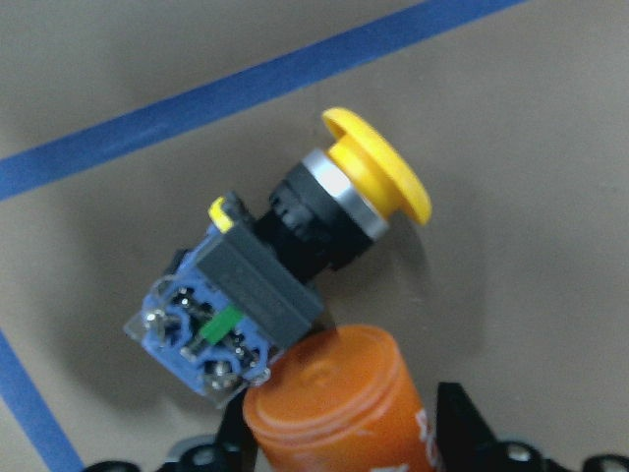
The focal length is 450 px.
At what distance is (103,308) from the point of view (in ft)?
0.46

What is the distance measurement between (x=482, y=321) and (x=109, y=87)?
5.57 inches

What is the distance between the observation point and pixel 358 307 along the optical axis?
0.15 m

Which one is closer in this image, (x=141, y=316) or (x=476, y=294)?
(x=141, y=316)

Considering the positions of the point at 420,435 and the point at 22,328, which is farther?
the point at 22,328

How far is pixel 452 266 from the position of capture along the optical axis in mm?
156

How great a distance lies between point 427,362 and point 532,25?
11.7cm

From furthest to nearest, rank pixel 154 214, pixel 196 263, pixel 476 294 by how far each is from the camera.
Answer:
1. pixel 476 294
2. pixel 154 214
3. pixel 196 263

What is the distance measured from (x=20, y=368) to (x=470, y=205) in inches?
5.95

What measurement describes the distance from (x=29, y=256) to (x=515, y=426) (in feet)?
0.59

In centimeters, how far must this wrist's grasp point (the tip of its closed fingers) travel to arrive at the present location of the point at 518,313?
6.8

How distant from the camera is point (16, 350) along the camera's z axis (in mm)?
137

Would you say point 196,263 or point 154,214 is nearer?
point 196,263

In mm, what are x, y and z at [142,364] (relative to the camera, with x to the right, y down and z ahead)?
(-56, 41, 144)

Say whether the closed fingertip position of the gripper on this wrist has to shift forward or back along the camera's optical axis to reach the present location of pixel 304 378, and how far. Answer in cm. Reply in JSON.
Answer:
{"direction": "back", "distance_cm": 3.5}

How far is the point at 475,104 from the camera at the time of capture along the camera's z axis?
145mm

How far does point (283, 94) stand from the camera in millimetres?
134

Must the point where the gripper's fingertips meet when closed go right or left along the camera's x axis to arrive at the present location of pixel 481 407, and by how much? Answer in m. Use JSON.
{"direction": "right", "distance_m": 0.049}

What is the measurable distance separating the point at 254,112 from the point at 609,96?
0.391 feet

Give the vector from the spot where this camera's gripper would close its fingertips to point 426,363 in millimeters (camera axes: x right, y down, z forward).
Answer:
(26, -13, 2)

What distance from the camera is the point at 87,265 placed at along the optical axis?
0.443 feet

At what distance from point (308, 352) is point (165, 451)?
64 millimetres

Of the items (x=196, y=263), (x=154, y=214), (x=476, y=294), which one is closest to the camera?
(x=196, y=263)

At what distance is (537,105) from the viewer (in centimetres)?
14.9

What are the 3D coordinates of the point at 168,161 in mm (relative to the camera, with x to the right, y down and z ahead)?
(-44, -22, 133)

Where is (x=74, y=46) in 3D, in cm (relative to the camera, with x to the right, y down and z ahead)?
(-6.6, -5.1, 12.3)

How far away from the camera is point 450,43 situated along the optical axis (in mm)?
139
